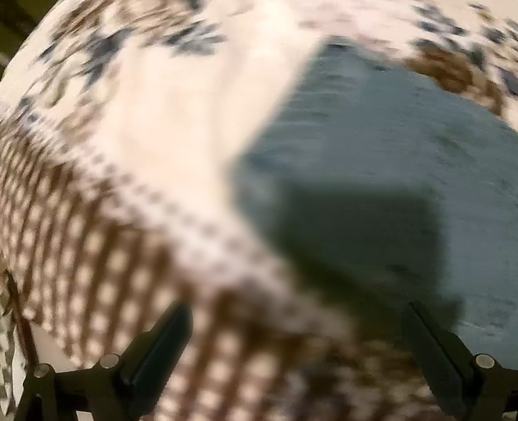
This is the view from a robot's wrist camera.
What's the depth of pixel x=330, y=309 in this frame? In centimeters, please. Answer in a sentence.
The camera sees pixel x=330, y=309 at a depth of 18.2 cm.
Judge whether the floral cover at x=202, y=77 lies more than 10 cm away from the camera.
Yes
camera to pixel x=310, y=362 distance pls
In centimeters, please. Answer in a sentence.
From the lens, pixel x=310, y=362 is about 17.6 cm away.
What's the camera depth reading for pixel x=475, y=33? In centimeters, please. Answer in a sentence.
From the viewpoint of this photo, pixel x=475, y=33 is 20.3 cm away.
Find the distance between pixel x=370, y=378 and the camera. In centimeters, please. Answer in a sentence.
Pixel x=370, y=378 has a depth from the camera of 16.4 cm.
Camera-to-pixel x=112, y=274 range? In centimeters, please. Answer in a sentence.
Seen from the camera, pixel x=112, y=274 lies at a depth of 21.9 cm.
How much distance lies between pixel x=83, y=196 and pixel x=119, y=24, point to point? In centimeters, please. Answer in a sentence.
The distance of pixel x=83, y=196 from pixel x=119, y=24 is about 26.0 cm.
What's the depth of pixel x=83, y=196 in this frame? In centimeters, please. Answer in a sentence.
The range from the camera to pixel x=83, y=196 is 24.2 cm.
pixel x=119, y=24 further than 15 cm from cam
Yes
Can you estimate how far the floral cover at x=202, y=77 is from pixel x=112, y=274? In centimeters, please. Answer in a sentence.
The straight-line distance between pixel x=112, y=274 and the floral cover at x=202, y=77 is 20.1 cm.
